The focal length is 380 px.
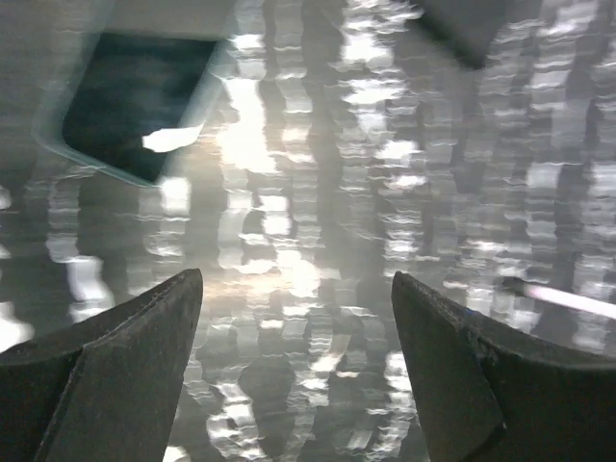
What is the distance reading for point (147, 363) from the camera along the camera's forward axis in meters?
0.097

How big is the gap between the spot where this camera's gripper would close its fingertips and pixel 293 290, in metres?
0.147

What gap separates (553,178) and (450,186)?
0.516 ft

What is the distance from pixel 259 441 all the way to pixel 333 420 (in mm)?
69

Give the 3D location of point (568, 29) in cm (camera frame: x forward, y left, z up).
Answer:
(38.8, -27.8, 21.3)

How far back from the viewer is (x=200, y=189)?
252mm

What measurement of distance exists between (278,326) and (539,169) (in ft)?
1.073

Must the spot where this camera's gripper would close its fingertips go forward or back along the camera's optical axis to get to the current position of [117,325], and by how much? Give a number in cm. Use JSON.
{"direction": "back", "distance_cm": 6.2}

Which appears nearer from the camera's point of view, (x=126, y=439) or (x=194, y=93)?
(x=126, y=439)

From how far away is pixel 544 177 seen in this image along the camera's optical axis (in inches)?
16.02

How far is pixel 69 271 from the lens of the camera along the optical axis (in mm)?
226

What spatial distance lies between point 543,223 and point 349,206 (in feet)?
0.853

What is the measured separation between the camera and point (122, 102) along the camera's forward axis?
0.736 ft

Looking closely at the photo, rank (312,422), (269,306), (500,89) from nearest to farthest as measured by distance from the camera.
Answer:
(269,306) → (312,422) → (500,89)

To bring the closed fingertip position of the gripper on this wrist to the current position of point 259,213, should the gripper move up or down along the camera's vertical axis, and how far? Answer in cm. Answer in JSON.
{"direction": "up", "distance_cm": 3.3}

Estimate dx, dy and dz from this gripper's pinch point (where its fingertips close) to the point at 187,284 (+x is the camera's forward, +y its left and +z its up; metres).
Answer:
(-0.020, 0.037, 0.001)

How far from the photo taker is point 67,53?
0.686 feet

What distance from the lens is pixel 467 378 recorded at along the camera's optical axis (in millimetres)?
83

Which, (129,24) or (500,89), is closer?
(129,24)

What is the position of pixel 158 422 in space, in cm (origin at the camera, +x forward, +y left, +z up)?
(10.6, 4.0, -5.3)

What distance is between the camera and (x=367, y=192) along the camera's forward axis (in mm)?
310

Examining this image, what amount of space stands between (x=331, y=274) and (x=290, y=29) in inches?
7.27

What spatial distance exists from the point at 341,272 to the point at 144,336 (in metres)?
0.228

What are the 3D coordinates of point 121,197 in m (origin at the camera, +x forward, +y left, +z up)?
(0.232, 0.111, 0.022)

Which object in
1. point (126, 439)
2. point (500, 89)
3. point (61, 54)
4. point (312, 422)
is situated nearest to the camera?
point (126, 439)

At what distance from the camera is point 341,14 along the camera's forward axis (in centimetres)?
27.6
